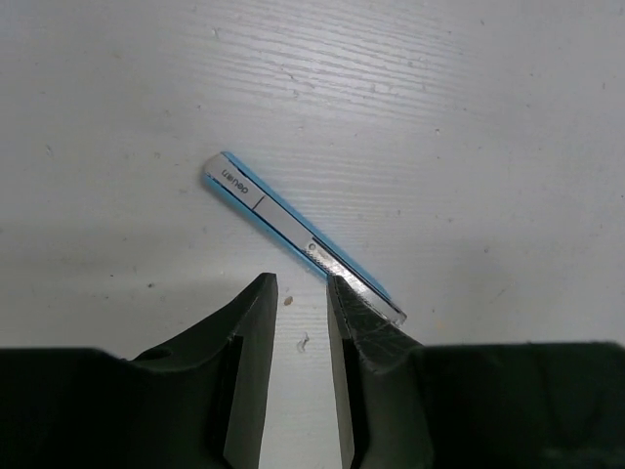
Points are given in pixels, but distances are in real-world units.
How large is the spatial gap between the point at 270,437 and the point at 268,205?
0.135 meters

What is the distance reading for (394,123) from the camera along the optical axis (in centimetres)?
20.6

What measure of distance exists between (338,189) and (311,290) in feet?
0.188

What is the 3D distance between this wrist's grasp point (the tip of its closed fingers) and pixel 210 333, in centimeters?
6.5

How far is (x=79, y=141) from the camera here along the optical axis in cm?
16.6

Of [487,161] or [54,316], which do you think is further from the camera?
[487,161]

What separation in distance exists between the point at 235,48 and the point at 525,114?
0.173 m

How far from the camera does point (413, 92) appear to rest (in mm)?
206

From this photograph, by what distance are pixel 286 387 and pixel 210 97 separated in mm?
160

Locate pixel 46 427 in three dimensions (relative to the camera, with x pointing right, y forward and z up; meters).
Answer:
(-0.021, 0.030, -0.015)

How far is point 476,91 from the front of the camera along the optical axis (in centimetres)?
21.7

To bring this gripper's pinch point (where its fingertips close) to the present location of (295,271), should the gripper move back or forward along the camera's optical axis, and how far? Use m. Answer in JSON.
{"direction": "forward", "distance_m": 0.057}

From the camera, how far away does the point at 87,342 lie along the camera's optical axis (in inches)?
7.19

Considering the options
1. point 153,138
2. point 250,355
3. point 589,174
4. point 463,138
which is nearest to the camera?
point 250,355

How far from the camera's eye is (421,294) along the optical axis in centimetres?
23.2

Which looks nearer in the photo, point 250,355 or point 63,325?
point 250,355

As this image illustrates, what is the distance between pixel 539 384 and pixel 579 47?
27.6cm

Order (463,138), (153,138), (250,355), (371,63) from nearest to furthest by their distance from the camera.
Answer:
1. (250,355)
2. (153,138)
3. (371,63)
4. (463,138)

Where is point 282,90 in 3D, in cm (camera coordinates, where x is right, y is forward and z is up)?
(-1.6, 18.7, 7.3)

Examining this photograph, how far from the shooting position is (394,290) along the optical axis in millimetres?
226

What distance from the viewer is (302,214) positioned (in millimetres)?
201

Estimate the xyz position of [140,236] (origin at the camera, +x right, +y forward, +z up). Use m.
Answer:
(-0.083, 0.181, 0.001)

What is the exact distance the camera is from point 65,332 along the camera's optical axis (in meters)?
0.179

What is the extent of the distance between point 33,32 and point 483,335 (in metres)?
0.288

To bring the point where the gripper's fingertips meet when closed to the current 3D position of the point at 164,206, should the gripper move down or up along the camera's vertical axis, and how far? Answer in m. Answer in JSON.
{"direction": "up", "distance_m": 0.032}

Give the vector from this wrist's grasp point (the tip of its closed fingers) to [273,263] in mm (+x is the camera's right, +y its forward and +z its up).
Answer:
(-16, 53, 4)

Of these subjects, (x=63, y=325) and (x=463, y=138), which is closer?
(x=63, y=325)
